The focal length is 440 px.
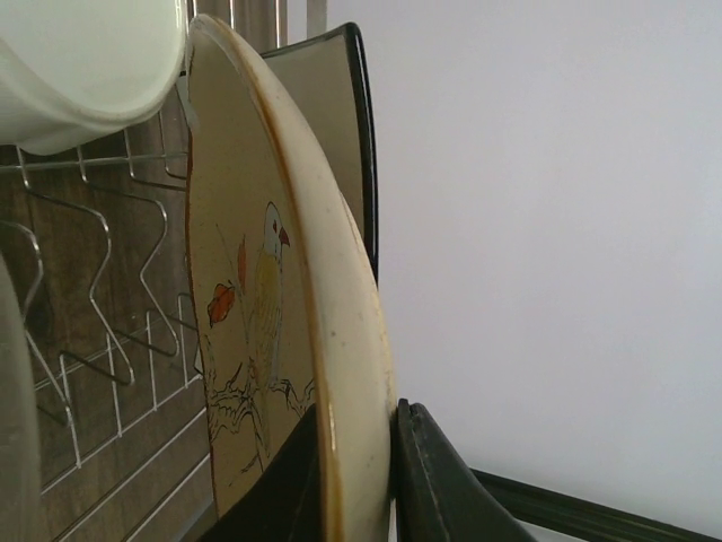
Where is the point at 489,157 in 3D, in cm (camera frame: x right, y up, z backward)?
(12.5, 10.9, -42.3)

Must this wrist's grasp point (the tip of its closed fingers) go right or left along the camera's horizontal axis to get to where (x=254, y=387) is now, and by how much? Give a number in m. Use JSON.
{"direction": "left", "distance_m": 0.043}

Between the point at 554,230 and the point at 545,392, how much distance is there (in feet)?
0.59

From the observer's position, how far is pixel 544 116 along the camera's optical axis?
1.299ft

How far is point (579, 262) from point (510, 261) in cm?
6.4

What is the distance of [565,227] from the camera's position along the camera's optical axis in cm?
41.8

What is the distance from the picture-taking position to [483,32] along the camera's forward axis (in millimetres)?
392

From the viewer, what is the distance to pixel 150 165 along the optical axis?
304 millimetres

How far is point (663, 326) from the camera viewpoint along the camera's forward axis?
1.361ft

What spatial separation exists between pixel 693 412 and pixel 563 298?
0.17 meters

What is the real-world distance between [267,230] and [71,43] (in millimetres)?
109

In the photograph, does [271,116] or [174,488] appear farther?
[174,488]

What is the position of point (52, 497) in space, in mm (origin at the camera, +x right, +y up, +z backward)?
(-190, -140, -270)

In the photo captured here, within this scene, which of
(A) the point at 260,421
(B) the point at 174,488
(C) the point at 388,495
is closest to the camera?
(C) the point at 388,495

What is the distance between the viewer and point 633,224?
1.304 feet

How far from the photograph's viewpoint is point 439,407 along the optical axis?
526 millimetres

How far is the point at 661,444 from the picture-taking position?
0.45 meters

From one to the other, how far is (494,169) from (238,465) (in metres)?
0.35

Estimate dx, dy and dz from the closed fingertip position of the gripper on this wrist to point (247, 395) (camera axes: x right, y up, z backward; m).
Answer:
(-0.047, -0.017, -0.085)

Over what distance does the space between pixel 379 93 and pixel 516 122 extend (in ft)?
0.44

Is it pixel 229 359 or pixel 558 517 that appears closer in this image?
pixel 229 359

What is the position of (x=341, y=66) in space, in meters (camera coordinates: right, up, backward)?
(-0.005, 0.057, -0.121)

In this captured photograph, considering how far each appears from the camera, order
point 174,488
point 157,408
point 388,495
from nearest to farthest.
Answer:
1. point 388,495
2. point 157,408
3. point 174,488

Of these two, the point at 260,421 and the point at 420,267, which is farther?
the point at 420,267

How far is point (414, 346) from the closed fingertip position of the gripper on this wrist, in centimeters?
42.6

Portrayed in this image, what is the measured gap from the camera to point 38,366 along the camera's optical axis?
24.8 centimetres

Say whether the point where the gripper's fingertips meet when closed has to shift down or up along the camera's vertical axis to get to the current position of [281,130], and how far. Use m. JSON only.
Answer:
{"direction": "up", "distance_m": 0.061}
